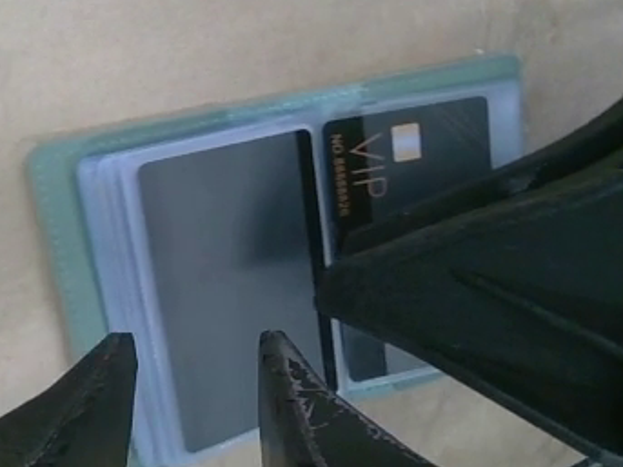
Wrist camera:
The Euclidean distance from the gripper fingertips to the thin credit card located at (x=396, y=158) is 0.099 m.
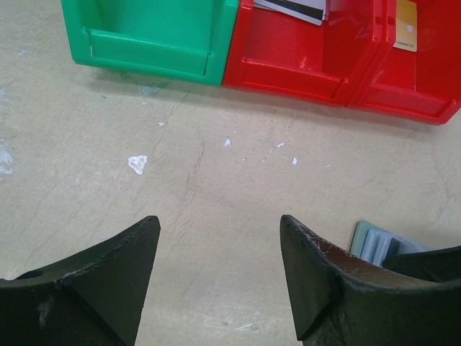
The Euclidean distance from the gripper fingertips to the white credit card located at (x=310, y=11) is 0.265 m.
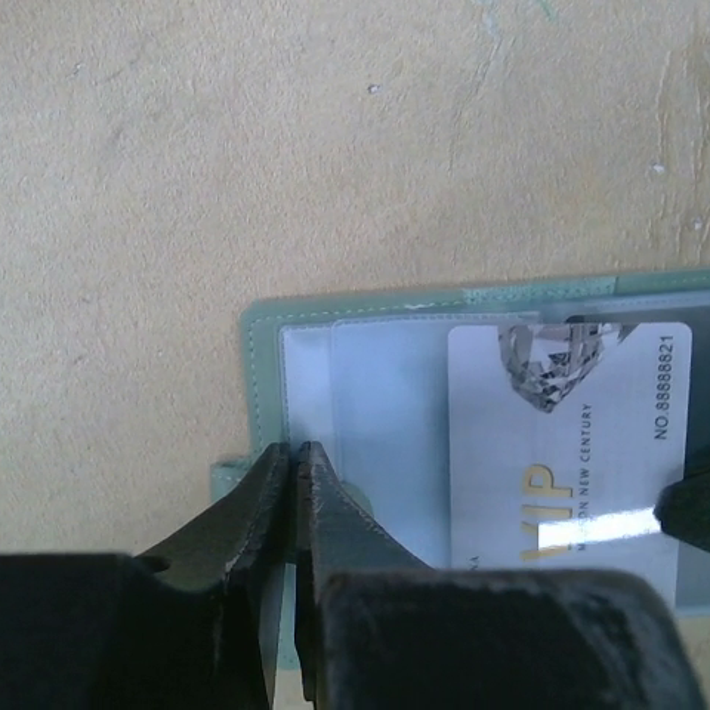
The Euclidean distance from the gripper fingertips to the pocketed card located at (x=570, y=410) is 0.070 m.
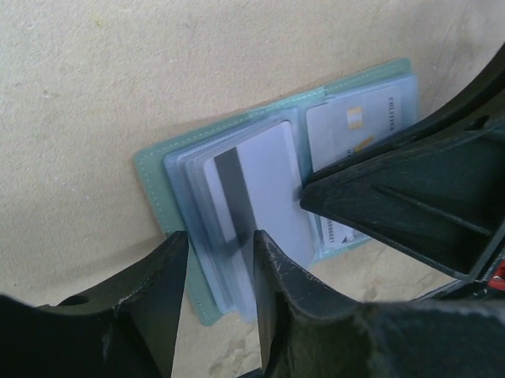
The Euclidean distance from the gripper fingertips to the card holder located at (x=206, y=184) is 0.025 m.
